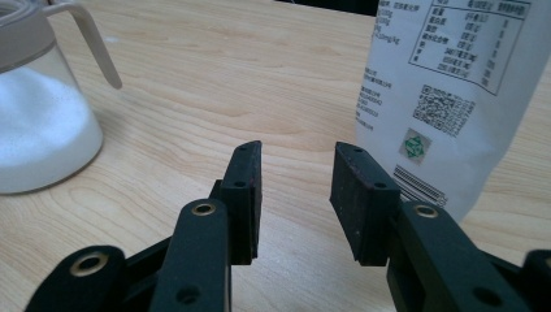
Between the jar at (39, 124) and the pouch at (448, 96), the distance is 21 cm.
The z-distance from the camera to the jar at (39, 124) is 16 cm.
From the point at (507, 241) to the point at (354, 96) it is 16 cm.
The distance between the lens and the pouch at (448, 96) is 11 cm.
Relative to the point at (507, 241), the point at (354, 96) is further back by 11 cm.
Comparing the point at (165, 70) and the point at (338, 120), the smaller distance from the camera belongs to the point at (338, 120).
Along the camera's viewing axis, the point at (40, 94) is 15 cm out.
